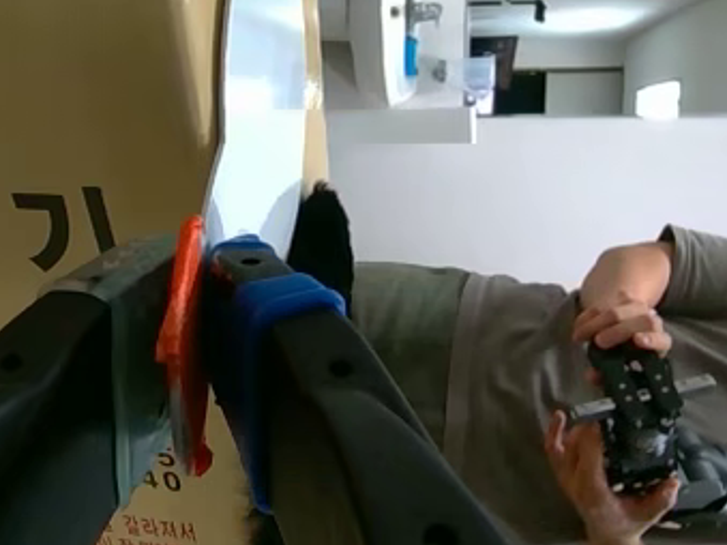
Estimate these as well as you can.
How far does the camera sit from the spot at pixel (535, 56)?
2.50 m.
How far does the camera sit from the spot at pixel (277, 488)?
0.10 m.
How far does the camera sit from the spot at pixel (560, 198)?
2.44 m.
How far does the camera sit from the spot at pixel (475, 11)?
2.49 m.
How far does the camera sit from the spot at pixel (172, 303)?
0.10 m.
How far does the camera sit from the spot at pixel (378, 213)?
2.50 m.
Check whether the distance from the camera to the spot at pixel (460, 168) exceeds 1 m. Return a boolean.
True
